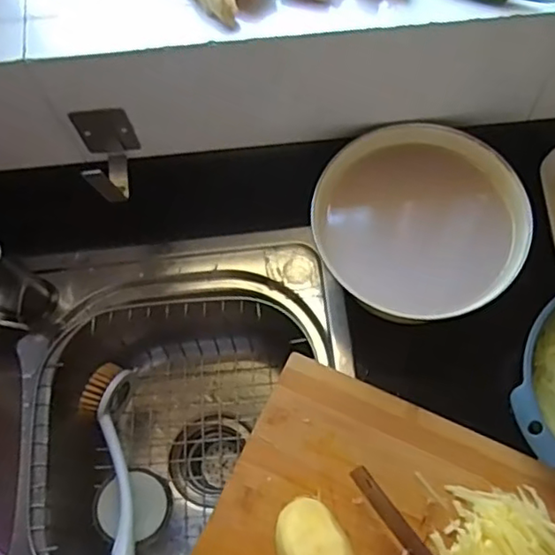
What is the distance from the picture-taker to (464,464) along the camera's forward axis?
0.558 metres

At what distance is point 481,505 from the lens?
21.04 inches

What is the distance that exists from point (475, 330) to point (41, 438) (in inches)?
18.59

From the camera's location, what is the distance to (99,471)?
0.709 m

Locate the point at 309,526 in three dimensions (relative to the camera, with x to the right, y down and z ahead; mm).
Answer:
(28, 213, 520)

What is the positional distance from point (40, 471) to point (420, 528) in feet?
1.223

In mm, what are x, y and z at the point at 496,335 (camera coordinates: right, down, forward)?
(244, 65, 673)

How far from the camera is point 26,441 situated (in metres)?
0.636

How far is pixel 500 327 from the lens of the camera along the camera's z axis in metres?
0.671

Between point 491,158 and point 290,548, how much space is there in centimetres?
40.0

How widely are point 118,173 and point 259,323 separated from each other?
0.210 metres

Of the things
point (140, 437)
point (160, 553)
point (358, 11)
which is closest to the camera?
point (358, 11)

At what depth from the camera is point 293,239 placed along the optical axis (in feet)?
2.258

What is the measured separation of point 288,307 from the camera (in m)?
0.673

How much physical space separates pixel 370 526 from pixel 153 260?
359mm

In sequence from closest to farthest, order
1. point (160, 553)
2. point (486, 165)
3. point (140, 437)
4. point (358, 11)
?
1. point (358, 11)
2. point (486, 165)
3. point (160, 553)
4. point (140, 437)

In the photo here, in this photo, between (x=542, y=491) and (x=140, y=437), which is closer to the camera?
(x=542, y=491)

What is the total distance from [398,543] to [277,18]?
1.520ft

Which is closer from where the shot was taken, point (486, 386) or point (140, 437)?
point (486, 386)

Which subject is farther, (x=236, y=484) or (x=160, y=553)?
(x=160, y=553)

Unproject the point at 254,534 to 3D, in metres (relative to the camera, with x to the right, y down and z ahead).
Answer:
(-0.020, 0.229, 0.545)

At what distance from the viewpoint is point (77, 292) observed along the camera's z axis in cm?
68.8

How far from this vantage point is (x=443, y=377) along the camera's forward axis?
688 mm
